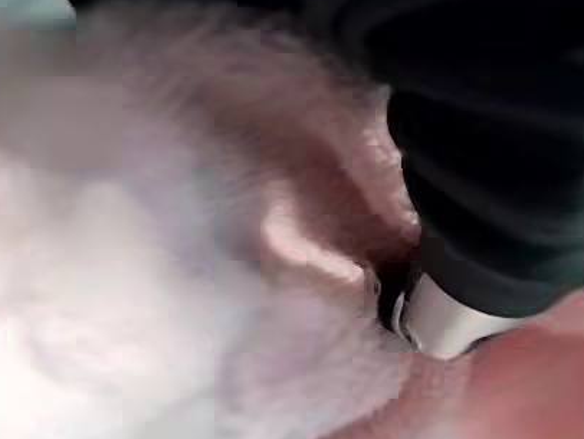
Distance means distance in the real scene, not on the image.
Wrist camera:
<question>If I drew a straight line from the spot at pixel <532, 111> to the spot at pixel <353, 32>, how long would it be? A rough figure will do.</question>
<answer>about 3 centimeters</answer>
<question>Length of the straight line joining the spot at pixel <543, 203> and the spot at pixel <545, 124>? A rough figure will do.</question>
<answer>about 1 centimeter</answer>
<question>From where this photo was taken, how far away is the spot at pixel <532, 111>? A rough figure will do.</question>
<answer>about 6 centimeters</answer>
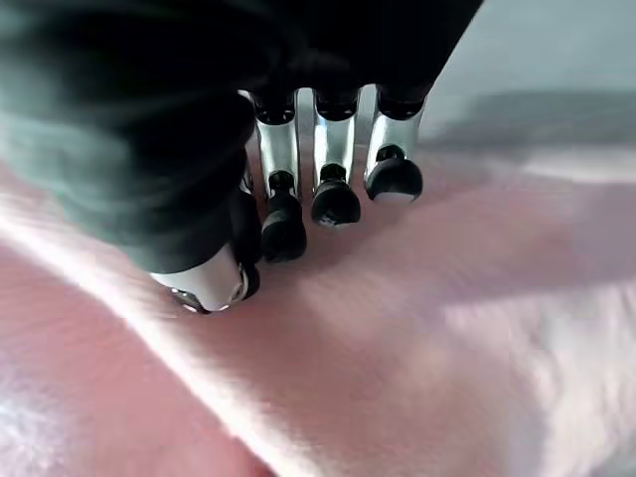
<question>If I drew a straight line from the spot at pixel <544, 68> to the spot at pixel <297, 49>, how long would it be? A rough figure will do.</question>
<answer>about 18 centimeters</answer>
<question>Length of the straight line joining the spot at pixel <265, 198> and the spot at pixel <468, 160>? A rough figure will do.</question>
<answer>about 13 centimeters</answer>
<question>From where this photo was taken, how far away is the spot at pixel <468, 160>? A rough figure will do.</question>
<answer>about 18 centimeters</answer>
